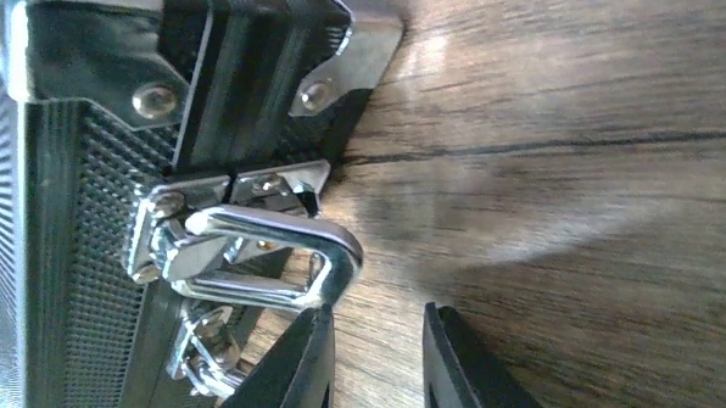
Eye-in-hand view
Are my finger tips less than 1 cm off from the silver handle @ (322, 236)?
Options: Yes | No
No
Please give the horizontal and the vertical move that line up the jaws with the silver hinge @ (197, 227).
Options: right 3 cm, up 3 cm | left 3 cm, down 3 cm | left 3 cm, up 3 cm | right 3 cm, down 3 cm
left 3 cm, up 3 cm
